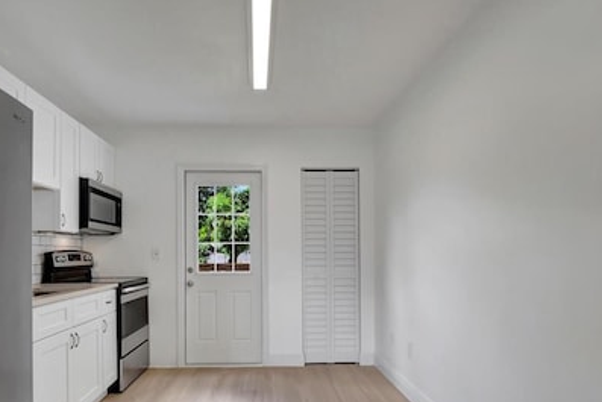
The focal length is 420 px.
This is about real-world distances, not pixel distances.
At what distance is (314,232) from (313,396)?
1.70m

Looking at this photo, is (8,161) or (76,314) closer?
(8,161)

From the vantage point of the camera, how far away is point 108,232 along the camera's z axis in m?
3.95

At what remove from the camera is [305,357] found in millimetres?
4291

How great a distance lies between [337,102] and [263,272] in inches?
71.4

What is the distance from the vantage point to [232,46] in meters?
2.79

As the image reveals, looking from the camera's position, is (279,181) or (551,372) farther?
(279,181)

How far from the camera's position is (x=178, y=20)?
2476 mm

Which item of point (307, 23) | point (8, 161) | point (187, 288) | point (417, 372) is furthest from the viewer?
point (187, 288)

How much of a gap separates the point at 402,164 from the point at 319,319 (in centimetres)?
181

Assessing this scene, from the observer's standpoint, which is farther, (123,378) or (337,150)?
(337,150)

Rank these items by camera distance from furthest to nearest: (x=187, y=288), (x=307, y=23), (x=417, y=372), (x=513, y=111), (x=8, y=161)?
1. (x=187, y=288)
2. (x=417, y=372)
3. (x=307, y=23)
4. (x=513, y=111)
5. (x=8, y=161)

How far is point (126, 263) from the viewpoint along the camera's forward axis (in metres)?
4.19

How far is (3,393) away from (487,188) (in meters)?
2.41

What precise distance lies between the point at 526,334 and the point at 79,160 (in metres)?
3.37

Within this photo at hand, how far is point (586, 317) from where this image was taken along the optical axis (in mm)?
1586

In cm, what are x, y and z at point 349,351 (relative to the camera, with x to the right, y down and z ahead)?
(50, 159, 435)

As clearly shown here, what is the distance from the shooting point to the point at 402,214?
11.9 ft

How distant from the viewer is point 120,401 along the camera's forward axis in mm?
3113

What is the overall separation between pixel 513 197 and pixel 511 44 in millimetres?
731

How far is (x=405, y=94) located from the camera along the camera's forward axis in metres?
3.65

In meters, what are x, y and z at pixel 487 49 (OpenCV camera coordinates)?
(0.97, -0.78, 2.40)

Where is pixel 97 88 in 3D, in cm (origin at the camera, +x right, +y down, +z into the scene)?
(-162, -87, 339)
